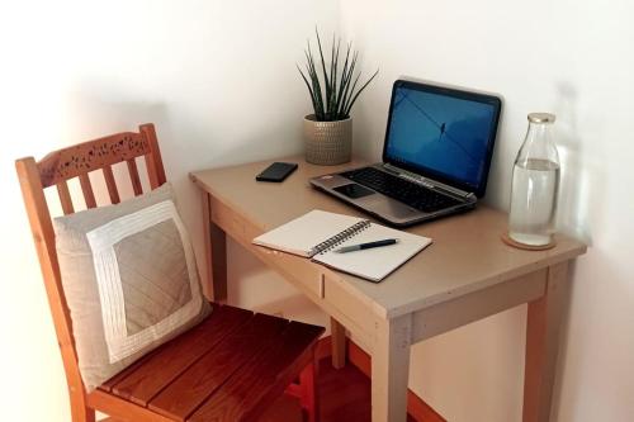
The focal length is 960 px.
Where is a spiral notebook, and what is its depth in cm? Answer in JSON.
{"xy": [340, 235], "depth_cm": 203.6}
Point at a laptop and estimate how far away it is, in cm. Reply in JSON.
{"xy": [424, 156], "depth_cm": 233.9}
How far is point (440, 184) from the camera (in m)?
2.283
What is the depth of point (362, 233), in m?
2.046
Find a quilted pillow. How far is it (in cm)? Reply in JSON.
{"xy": [127, 280], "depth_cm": 208.5}
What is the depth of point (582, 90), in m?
1.928
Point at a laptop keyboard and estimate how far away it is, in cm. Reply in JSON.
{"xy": [401, 189], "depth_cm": 228.3}
